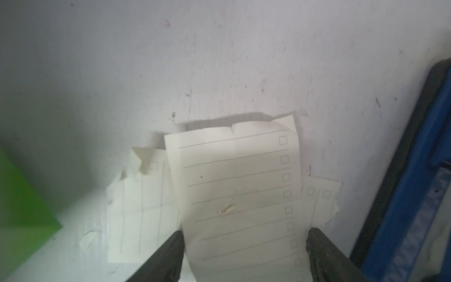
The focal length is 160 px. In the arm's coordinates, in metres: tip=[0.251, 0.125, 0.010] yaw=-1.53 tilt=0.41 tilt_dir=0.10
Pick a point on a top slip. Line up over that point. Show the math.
Top slip: at (239, 190)
Spot straight below the gripper: (242, 237)
Gap right in the image ≈ -0.003 m
Gap up in the image ≈ 0.026 m
Image right, in the arm's axes = (cos(yaw), sin(yaw)) = (cos(-1.53), sin(-1.53)) = (0.041, -0.999)
Image up, in the arm's axes = (-sin(yaw), cos(yaw)) = (0.999, 0.041)
Move = gap right × image right + gap up × image up = -0.003 × (0.041, -0.999) + 0.026 × (0.999, 0.041) = (0.026, 0.004) m
Goal = tip + move = (0.251, 0.125) + (0.026, 0.004) = (0.277, 0.129) m
Distance to move = √(0.026² + 0.004²) = 0.026 m
Already lined up (within 0.02 m)? 0.026 ≥ 0.02, so no
